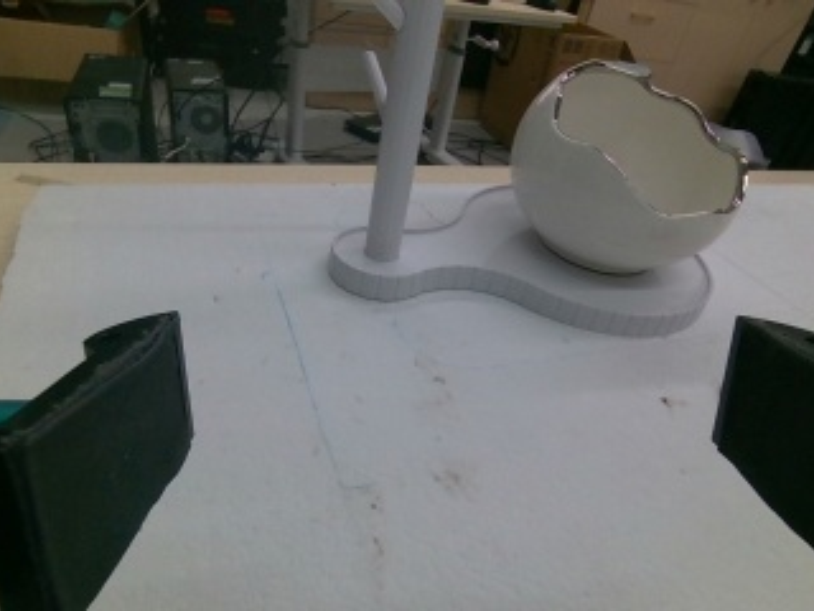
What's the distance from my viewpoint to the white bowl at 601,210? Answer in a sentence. The white bowl at 601,210 has a depth from the camera of 0.294 metres.
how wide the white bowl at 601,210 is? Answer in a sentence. Edge to edge, the white bowl at 601,210 spans 0.123 metres.
